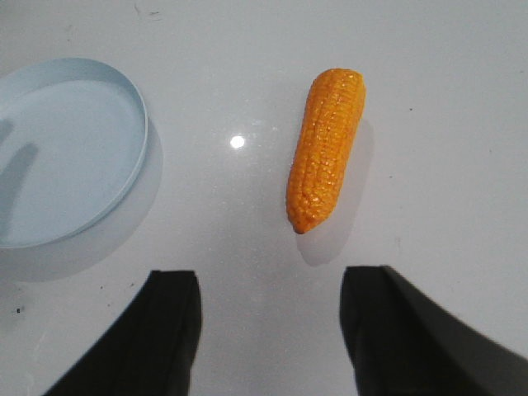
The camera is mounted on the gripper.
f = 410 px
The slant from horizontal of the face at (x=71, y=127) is 1°.
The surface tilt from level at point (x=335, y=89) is 2°.
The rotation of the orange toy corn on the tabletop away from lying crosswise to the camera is 71°.
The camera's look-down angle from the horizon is 66°.
